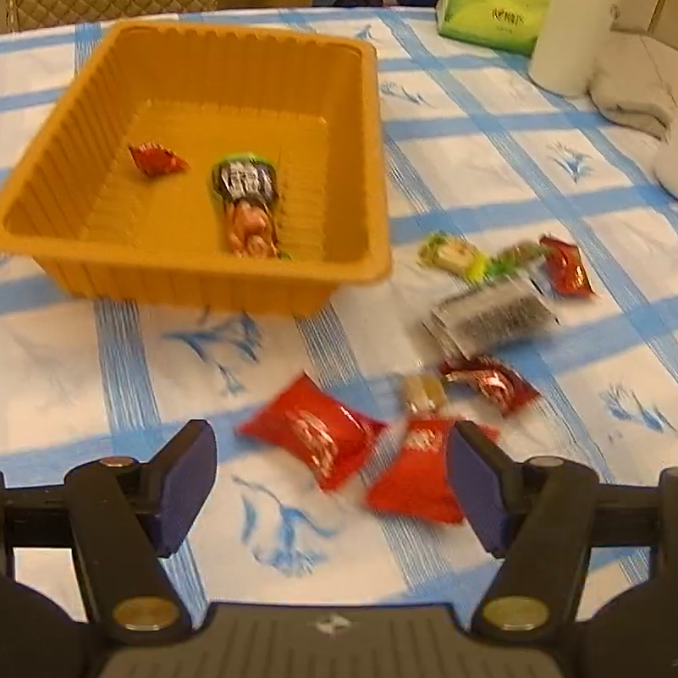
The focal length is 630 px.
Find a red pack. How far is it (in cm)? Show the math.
Position in the image: (311, 432)
Edges: (270, 400), (364, 464)
Size in pixels = sqrt((364 - 270)^2 + (464 - 400)^2) = 114 px
Actual size ≈ 5.5 cm
Distance from the camera = focal length * actual size / size in pixels = 630 * 5.5 / 114 = 30.4 cm
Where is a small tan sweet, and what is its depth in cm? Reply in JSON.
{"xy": [422, 394], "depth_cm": 32.4}
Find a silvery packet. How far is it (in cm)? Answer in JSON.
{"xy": [488, 322], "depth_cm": 35.3}
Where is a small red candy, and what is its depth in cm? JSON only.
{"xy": [158, 159], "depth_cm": 42.4}
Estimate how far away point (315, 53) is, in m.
0.482
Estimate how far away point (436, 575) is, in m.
0.269
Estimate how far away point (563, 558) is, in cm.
7.0
